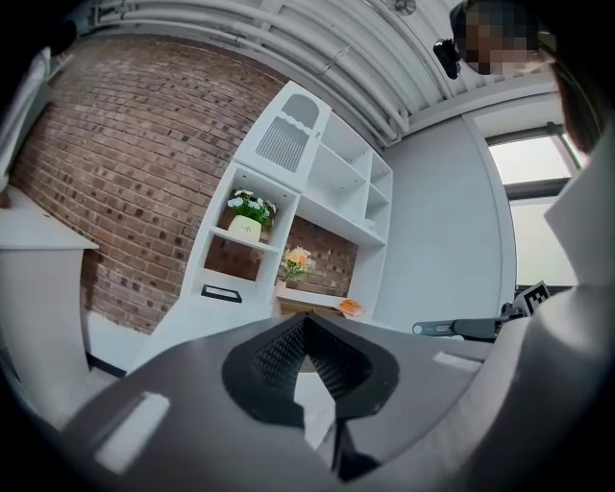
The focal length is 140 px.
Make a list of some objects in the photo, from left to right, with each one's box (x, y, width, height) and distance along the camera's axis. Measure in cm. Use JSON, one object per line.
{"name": "white desk", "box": [129, 295, 143, 77], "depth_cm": 29.4}
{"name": "white shelf cabinet", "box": [181, 161, 118, 143], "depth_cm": 51.1}
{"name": "white flower pot", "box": [228, 215, 33, 28], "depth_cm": 50.6}
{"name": "white shelf cabinet", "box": [234, 82, 97, 109], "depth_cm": 53.7}
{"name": "white flower pot", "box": [274, 280, 12, 16], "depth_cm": 66.7}
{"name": "white desk", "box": [275, 287, 120, 43], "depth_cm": 67.0}
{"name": "orange flower bouquet", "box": [282, 247, 33, 35], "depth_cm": 59.8}
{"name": "white shelf cabinet", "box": [297, 112, 95, 134], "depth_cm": 95.3}
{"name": "orange object", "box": [337, 300, 27, 16], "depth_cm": 85.9}

